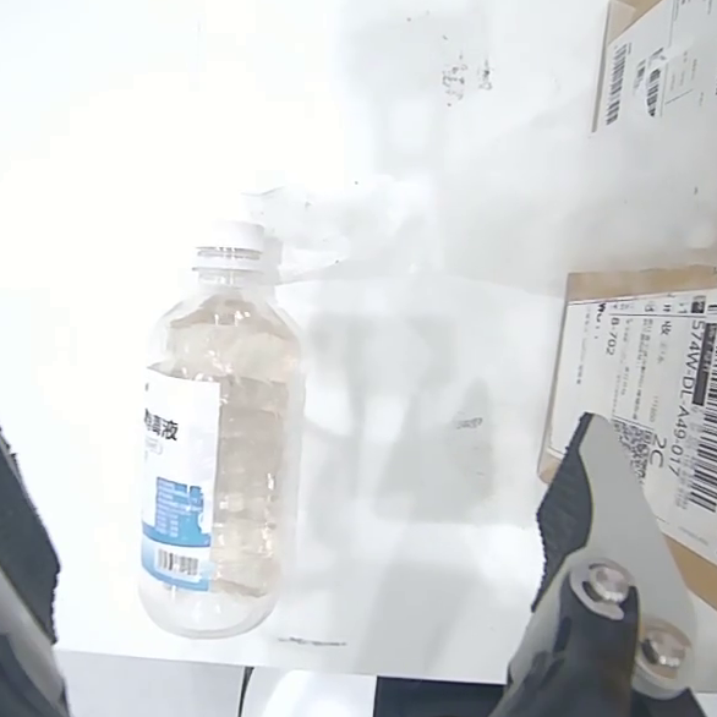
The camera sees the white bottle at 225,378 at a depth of 23.6 cm.
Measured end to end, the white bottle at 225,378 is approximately 18.1 cm.
